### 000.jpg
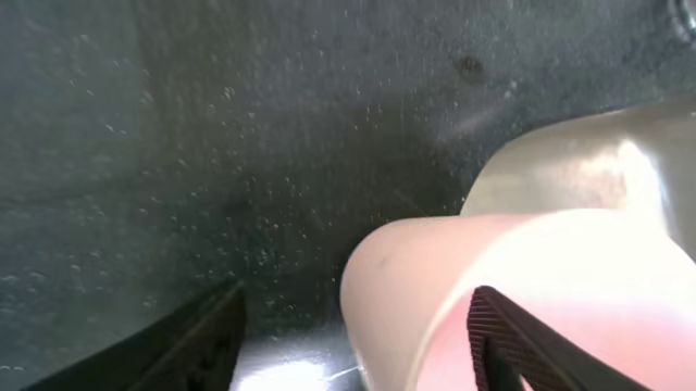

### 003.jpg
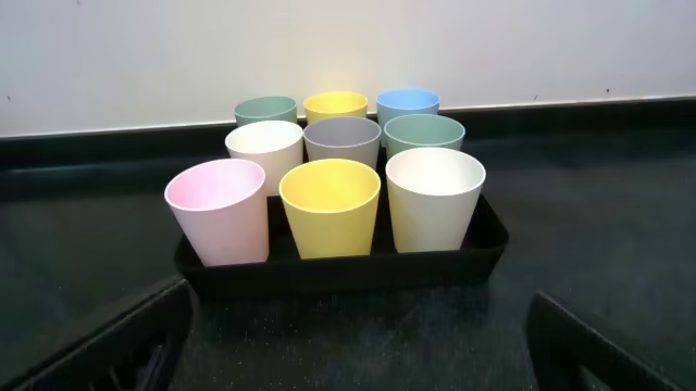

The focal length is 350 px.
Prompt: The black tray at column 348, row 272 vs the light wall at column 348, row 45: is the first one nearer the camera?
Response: yes

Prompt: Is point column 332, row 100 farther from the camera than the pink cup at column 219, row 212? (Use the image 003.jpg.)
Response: yes

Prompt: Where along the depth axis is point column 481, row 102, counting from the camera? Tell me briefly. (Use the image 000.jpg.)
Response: Roughly 18.3 cm from the viewpoint.

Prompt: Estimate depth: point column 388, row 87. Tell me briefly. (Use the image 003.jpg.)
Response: It's about 46.9 cm away.

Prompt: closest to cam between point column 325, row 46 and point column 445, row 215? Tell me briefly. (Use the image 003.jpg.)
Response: Point column 445, row 215, it seems.

